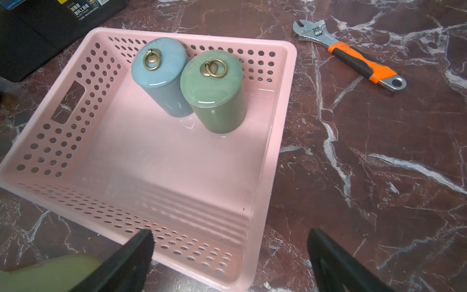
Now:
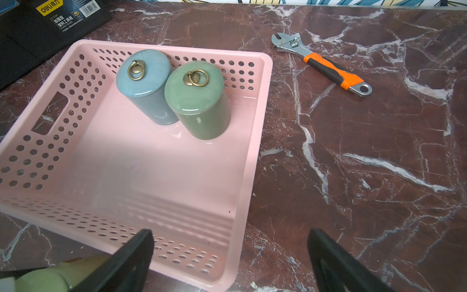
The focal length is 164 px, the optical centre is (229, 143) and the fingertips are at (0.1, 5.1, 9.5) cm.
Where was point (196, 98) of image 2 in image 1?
[213, 90]
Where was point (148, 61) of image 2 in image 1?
[163, 50]
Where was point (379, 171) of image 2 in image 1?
[410, 175]
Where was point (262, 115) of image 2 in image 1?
[284, 109]
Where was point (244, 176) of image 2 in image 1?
[263, 174]
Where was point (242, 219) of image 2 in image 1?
[260, 218]
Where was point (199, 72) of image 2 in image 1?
[217, 62]
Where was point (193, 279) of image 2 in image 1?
[208, 279]
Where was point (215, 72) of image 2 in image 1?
[233, 62]
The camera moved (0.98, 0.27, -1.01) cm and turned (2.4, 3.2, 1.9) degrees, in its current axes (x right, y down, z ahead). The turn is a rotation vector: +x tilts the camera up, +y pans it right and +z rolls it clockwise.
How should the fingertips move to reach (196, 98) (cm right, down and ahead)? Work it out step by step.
Match in image 1: (213, 90)
Lens distortion: small
Corrected for the turn = (213, 90) rotated by (-2.4, -3.2, -1.9) degrees = (202, 98)
Disparity in x = 202 − 196 = 6 px, too small to triangulate
Depth ≈ 20.1 cm
Right of the camera ≈ -4.0 cm
Down from the camera ≈ -5.1 cm
From the fingertips = (right, down, depth) − fingertips = (-4.0, -5.1, 20.1) − (0.1, 5.1, 9.5) = (-4.1, -10.2, 10.6) cm
Would closing now pinch that exact spot? no
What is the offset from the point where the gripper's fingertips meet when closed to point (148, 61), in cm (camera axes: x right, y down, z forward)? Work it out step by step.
Match in image 1: (163, 50)
Lens distortion: small
Corrected for the turn = (163, 50) rotated by (-2.4, -3.2, -1.9) degrees = (151, 59)
Disparity in x = 151 − 148 = 3 px, too small to triangulate
Depth ≈ 22.9 cm
Right of the camera ≈ -11.3 cm
Down from the camera ≈ -10.7 cm
From the fingertips = (right, down, depth) − fingertips = (-11.3, -10.7, 22.9) − (0.1, 5.1, 9.5) = (-11.4, -15.8, 13.4) cm
Would closing now pinch that exact spot? no
